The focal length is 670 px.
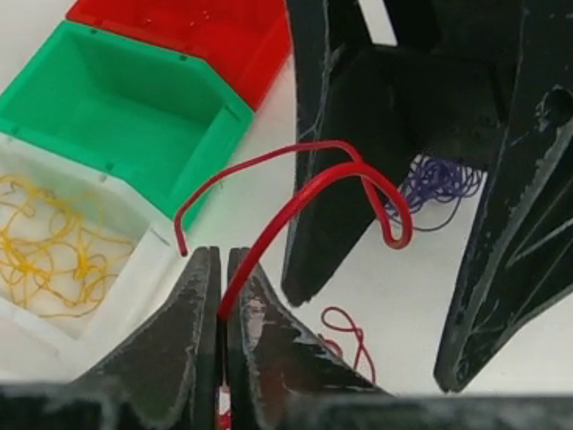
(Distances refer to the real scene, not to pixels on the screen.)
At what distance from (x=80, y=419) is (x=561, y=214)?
0.589 ft

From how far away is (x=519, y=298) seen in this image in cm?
19.5

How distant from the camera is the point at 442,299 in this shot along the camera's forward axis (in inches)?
19.64

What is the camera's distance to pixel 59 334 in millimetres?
439

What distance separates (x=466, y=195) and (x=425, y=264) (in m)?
0.068

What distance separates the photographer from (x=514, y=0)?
183 mm

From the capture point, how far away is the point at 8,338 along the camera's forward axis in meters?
0.501

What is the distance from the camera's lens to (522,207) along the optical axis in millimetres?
175

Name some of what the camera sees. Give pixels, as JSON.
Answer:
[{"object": "dark blue-purple cable", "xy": [439, 183]}, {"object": "yellow cable", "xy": [17, 239]}, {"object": "red cable", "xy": [307, 192]}]

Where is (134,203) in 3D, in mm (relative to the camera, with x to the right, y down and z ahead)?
(-110, -9, 479)

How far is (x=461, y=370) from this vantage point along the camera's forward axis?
7.34 inches

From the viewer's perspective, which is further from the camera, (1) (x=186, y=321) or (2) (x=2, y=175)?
(2) (x=2, y=175)

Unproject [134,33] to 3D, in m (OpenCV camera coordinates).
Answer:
(-0.126, -0.150, 0.540)

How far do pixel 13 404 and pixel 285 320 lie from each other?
0.229ft

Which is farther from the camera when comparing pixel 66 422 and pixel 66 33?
pixel 66 33

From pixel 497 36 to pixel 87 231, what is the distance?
409 mm

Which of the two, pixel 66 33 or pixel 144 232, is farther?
pixel 66 33

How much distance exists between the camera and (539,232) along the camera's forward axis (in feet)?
0.618
